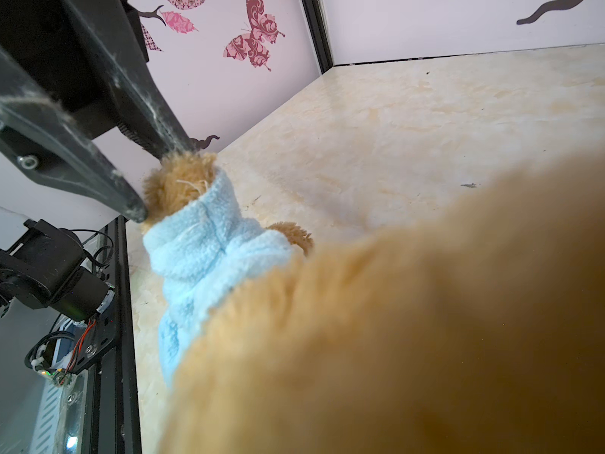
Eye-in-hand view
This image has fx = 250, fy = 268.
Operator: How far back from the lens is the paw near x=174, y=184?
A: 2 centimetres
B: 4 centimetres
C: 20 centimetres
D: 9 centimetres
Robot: D: 9 centimetres
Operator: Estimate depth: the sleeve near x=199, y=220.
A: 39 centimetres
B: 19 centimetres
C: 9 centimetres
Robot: C: 9 centimetres
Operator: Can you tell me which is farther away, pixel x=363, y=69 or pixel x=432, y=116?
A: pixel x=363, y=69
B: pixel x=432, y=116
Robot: A: pixel x=363, y=69
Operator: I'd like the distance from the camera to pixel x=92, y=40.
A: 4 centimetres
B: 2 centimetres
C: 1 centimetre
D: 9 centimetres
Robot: D: 9 centimetres
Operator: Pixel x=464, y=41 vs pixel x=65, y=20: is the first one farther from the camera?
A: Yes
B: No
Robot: A: Yes
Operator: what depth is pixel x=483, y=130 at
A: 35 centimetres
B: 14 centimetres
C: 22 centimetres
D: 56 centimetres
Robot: A: 35 centimetres
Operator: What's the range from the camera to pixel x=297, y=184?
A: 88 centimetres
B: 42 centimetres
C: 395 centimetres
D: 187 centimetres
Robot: B: 42 centimetres
